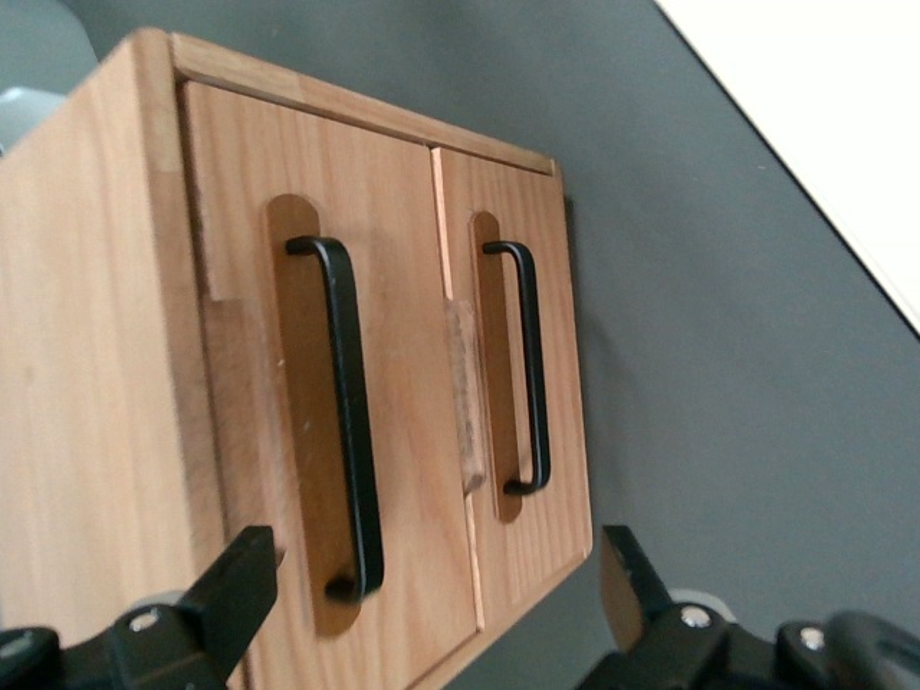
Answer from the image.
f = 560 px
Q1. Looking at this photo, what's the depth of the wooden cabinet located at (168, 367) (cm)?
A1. The depth is 19.9 cm.

